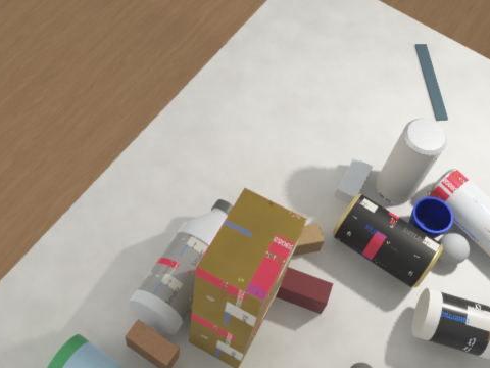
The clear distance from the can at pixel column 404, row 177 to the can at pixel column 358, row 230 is 0.035 m.
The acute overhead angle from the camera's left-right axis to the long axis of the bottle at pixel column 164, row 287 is 60°.
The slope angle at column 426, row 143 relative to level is 0°.
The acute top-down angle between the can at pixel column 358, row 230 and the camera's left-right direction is 34°.
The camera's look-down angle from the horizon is 60°.
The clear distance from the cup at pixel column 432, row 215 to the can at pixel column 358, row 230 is 0.005 m.
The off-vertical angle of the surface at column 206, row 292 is 0°.
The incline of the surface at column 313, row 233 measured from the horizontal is 0°.
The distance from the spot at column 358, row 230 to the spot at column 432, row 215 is 0.131 m.
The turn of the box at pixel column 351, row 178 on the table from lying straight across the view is 63°.
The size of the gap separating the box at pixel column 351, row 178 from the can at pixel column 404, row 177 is 0.012 m.
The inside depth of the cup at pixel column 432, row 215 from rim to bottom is 0.039 m.
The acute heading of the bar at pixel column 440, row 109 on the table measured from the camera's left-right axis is 84°.
